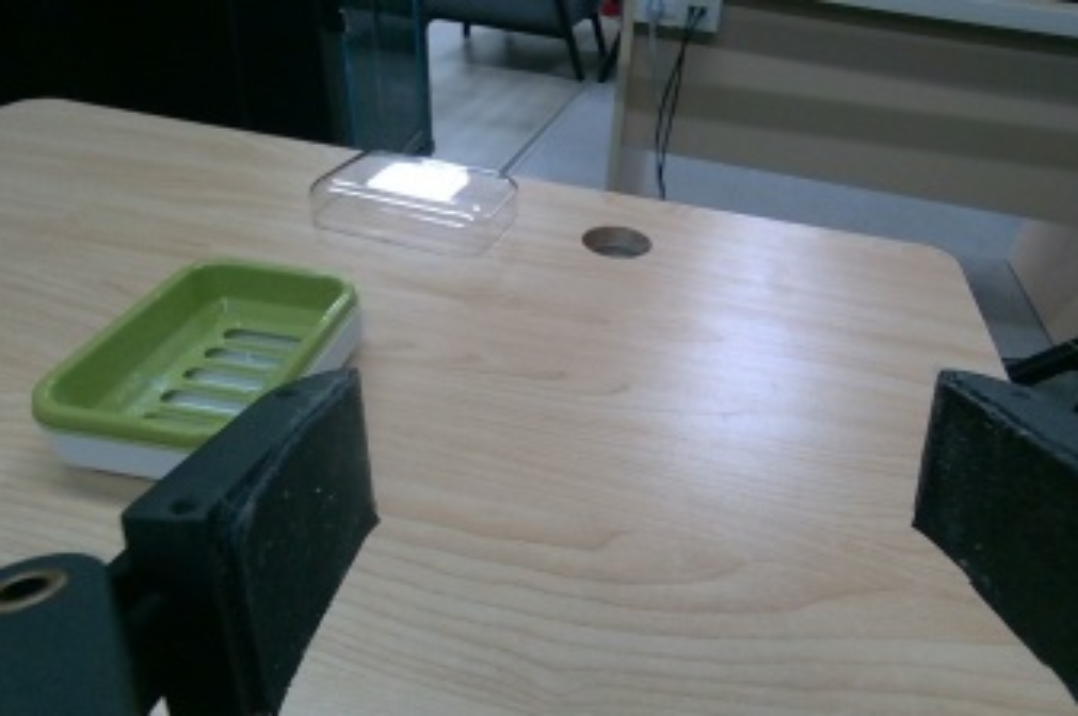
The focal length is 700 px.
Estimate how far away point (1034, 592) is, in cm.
7.9
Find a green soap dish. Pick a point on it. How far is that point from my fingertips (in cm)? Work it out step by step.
Where the fingertips would meet: at (661, 423), depth ≈ 11.2 cm
Green soap dish: at (203, 362), depth ≈ 33.7 cm
Forward = object depth - fingertip depth = 33.7 - 11.2 = 22.5 cm
Right of the fingertips ≈ -20.5 cm
Down from the fingertips ≈ -1.6 cm
Distance = sqrt(forward^2 + right^2 + down^2) = sqrt(22.5^2 + (-20.5)^2 + (-1.6)^2) = 30.5 cm
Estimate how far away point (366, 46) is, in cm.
170.2
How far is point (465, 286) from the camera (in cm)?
42.6
